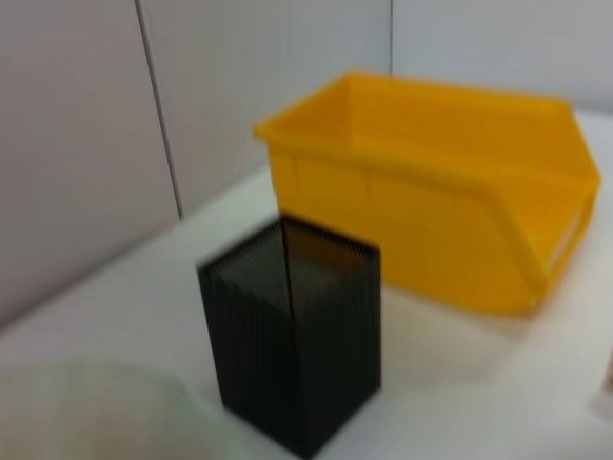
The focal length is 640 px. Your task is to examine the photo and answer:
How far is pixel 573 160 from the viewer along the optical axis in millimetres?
480

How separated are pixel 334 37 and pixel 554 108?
1.029ft

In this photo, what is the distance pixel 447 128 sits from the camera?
51.6 centimetres

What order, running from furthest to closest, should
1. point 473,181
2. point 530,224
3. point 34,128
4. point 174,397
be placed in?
point 530,224
point 34,128
point 473,181
point 174,397

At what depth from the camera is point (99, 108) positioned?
488 millimetres

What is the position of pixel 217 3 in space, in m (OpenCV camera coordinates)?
(-0.077, -0.197, 0.557)

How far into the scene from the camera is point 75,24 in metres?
0.453

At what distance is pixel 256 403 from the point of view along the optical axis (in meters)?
0.365

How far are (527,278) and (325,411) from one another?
154mm

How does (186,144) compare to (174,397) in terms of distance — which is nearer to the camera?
(174,397)

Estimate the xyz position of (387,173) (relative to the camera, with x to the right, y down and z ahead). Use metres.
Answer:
(0.052, -0.037, 0.418)

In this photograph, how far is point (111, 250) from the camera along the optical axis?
537mm

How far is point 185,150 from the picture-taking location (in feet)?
1.877

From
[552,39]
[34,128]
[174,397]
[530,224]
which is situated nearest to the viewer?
[174,397]

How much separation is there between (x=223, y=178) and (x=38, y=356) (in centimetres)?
24.9

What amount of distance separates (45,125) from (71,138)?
23 mm

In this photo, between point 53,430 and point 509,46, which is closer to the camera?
point 53,430

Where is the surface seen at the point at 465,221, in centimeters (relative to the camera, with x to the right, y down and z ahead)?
(9.9, -0.5, 40.4)

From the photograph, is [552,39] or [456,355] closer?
[456,355]

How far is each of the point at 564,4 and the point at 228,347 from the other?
1.878 feet

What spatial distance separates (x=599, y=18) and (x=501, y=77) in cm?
12.4

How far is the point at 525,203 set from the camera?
0.505 metres

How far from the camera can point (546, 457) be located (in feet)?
1.155
